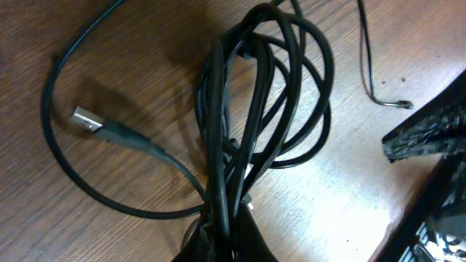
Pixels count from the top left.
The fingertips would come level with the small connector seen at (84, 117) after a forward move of 3.9cm.
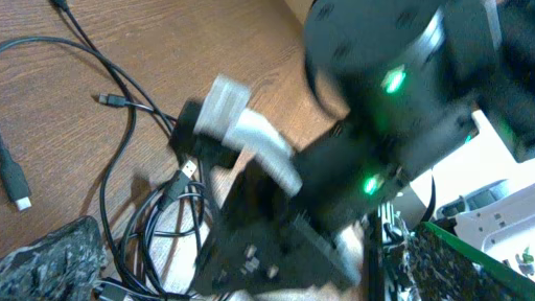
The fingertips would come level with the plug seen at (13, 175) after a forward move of 11.1cm.
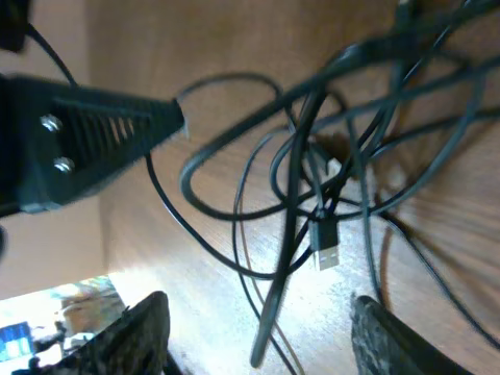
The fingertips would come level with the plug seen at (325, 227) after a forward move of 7.8cm.
